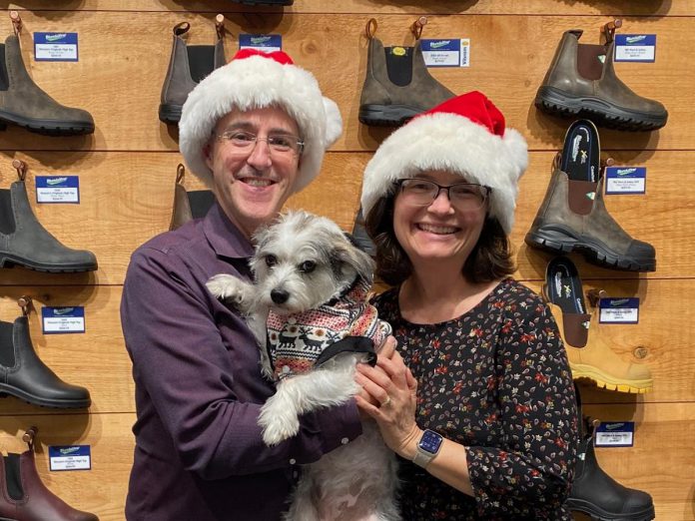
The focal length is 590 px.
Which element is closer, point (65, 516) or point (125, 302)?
point (125, 302)

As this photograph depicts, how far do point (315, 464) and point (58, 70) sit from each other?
1819 millimetres

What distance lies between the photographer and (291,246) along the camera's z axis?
1.39 metres

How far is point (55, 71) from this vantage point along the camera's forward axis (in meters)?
2.29

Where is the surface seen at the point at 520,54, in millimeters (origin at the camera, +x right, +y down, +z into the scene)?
(696, -829, 2389)

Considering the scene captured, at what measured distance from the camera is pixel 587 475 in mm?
2357

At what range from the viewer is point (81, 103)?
231 centimetres

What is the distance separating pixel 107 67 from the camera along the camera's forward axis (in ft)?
7.55

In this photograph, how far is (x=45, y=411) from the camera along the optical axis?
240cm

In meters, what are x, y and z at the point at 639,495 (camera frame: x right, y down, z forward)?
(1.16, 0.94, 2.37)

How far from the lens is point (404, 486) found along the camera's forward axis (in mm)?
1435

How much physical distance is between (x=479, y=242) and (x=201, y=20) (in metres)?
1.49

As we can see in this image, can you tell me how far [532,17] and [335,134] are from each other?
1145 mm

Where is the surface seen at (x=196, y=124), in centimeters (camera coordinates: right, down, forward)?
(-37, -34, 147)

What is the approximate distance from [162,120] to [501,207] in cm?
138

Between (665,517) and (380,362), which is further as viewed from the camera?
(665,517)

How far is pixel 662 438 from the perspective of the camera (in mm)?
2562

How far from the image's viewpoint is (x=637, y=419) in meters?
2.55

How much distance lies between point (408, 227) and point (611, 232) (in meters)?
1.26

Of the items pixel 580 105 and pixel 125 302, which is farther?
pixel 580 105

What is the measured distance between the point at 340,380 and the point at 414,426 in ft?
0.65
